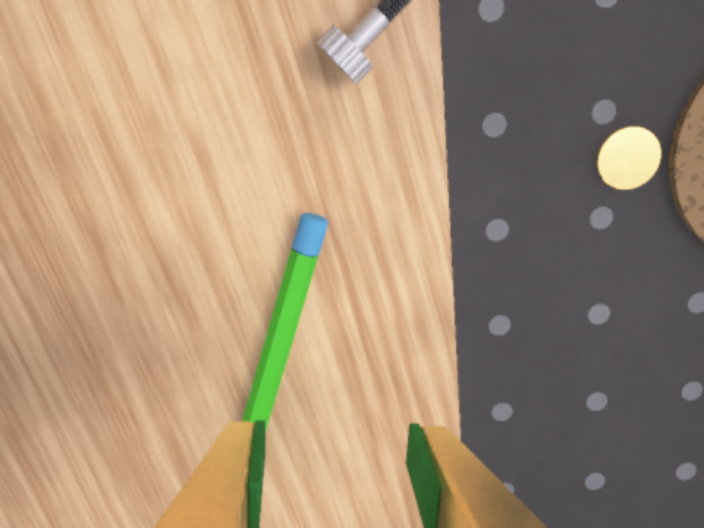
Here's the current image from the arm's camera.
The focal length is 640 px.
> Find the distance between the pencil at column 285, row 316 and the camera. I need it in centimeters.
About 23.9 cm.
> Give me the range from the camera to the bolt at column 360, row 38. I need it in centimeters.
About 20.8 cm.
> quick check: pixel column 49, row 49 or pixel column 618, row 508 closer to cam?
Pixel column 49, row 49.
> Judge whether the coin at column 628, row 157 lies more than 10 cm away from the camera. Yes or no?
Yes.
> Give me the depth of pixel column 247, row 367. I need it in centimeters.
About 25.5 cm.
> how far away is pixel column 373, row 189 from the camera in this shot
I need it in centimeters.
About 23.7 cm.
